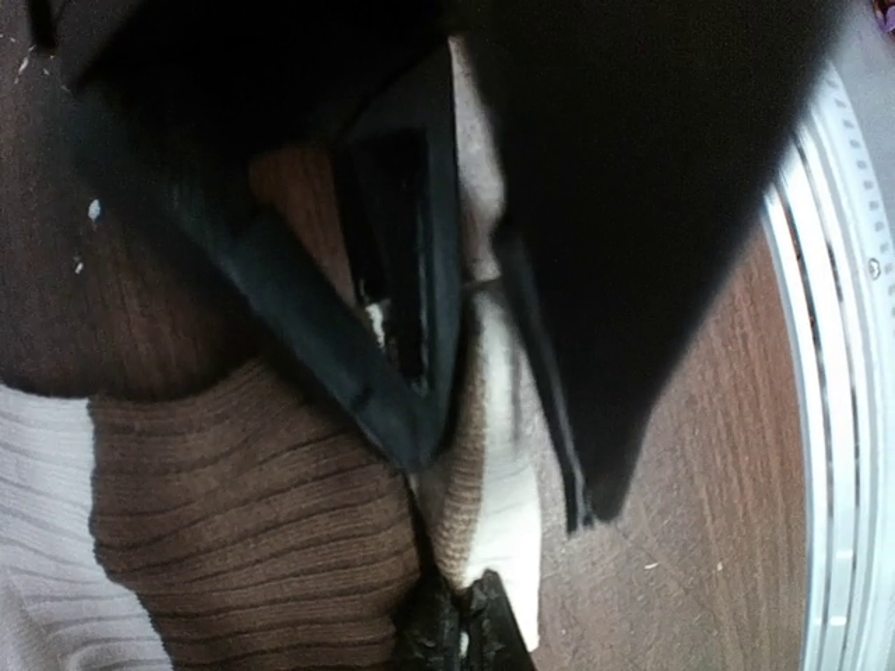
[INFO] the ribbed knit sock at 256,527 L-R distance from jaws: 0.042 m left
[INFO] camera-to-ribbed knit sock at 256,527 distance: 0.084 m
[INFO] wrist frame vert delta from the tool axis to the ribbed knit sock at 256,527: 0.019 m up
